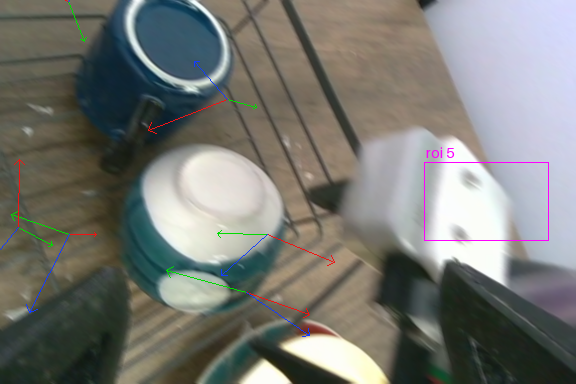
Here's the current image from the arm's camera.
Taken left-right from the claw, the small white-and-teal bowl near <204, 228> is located 4.5 cm left.
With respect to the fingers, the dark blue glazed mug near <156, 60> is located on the left.
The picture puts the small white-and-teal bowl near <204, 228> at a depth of 22.8 cm.
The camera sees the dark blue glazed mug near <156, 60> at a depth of 23.4 cm.
